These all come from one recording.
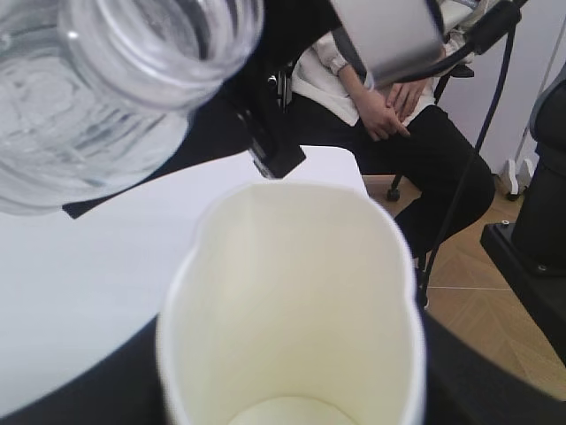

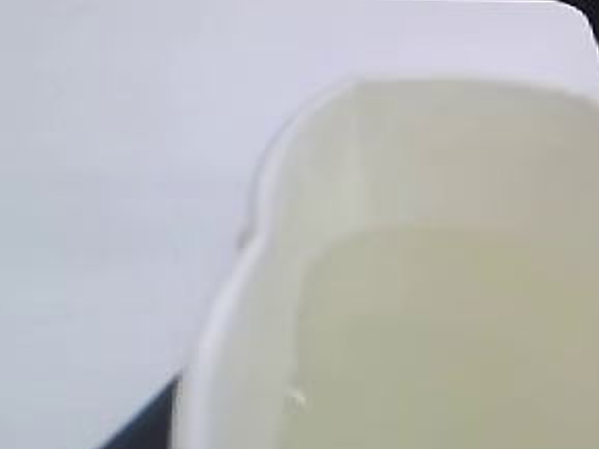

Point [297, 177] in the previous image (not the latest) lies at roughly 58.4 centimeters from the camera.
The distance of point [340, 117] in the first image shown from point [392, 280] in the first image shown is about 116.9 centimeters.
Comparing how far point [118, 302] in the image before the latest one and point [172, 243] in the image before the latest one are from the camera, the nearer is point [118, 302] in the image before the latest one.
